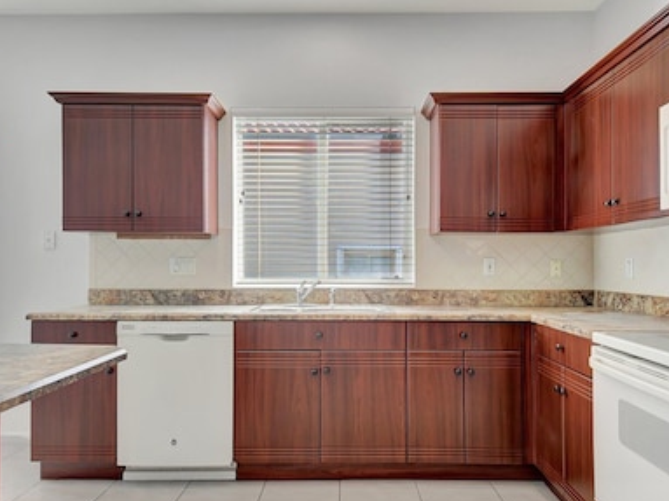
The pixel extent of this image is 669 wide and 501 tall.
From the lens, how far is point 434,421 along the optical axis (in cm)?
278

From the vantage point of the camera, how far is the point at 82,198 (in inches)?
120

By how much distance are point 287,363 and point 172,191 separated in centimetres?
119

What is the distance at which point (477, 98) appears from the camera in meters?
3.02

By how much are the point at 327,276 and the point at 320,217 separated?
1.28ft

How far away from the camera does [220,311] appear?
2.93 metres

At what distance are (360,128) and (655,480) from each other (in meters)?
2.51

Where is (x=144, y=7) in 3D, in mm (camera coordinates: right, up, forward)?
(-1186, 1518, 3335)

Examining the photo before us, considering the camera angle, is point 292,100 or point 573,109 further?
point 292,100

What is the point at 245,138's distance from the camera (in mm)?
3442

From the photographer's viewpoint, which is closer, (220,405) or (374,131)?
(220,405)

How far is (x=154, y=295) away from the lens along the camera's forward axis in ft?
11.1

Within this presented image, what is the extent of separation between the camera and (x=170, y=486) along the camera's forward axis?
9.13ft

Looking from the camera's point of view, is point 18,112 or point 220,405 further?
point 18,112

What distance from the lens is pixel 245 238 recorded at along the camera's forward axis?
11.3 ft

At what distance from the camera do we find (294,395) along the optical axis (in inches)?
110

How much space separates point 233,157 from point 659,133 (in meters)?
2.36

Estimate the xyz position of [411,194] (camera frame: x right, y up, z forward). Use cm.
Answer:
(50, 36, 340)

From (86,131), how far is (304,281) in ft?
5.05

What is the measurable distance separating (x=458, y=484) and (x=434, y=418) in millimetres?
374

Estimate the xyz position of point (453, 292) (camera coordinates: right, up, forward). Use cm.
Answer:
(76, -27, 332)
